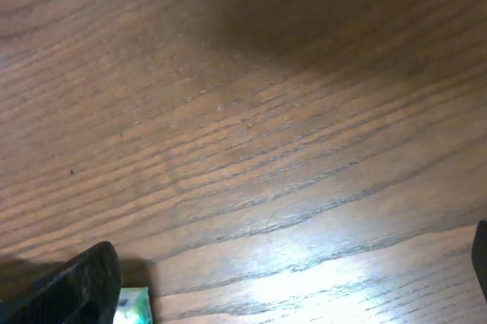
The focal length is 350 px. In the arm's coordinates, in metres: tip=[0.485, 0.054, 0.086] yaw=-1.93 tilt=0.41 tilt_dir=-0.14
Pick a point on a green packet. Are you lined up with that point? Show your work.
Green packet: pixel (130, 308)
Going straight down, the gripper lands at: (302, 196)
Error right in the image ~ -0.088 m
Error up in the image ~ -0.059 m
Image right, in the arm's axes = (cos(yaw), sin(yaw)) = (cos(-1.93), sin(-1.93)) = (-0.352, -0.936)
Image up, in the arm's axes = (-sin(yaw), cos(yaw)) = (0.936, -0.352)
Move = error right * image right + error up * image up = -0.088 * (-0.352, -0.936) + (-0.059) * (0.936, -0.352) = (-0.024, 0.103) m
Target = tip + move = (0.485, 0.054) + (-0.024, 0.103) = (0.461, 0.157) m
Length of the move = sqrt((-0.024)**2 + 0.103**2) = 0.106 m
Lined up (within 0.02 m)? 0.106 >= 0.02, so no
